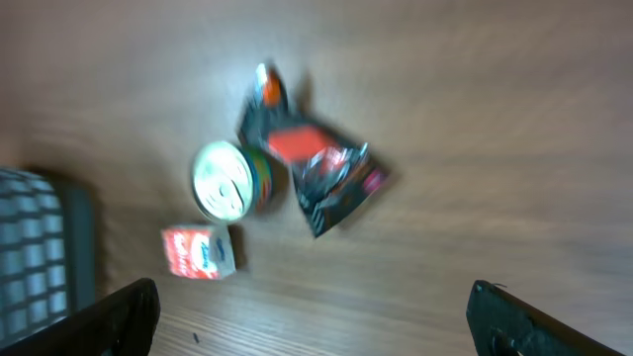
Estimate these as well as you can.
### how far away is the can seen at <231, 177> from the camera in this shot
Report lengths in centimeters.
roughly 28.4 centimetres

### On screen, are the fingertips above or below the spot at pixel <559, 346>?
above

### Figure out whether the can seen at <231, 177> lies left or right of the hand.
left

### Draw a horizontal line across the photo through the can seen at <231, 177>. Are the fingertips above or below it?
below

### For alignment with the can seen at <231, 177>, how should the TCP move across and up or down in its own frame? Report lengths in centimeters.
left 7.3 centimetres, down 4.7 centimetres

